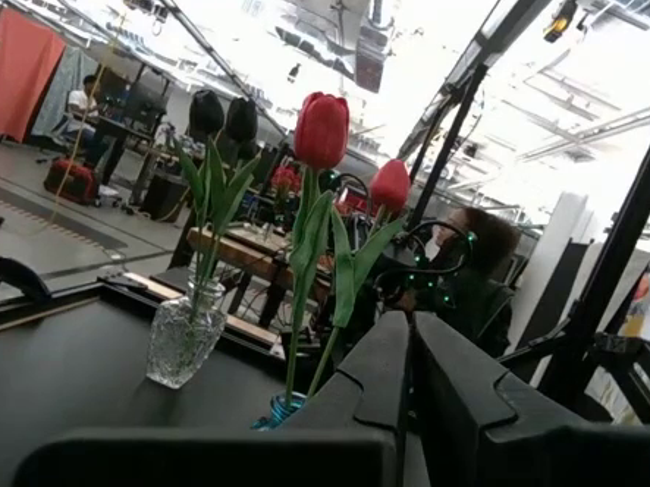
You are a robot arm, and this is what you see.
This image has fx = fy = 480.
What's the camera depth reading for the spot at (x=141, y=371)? 1.9 ft.
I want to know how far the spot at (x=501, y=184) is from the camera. 17.2 ft.
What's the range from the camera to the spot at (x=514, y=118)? 16.4 ft.
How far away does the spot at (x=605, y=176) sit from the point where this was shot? 14.6 ft.
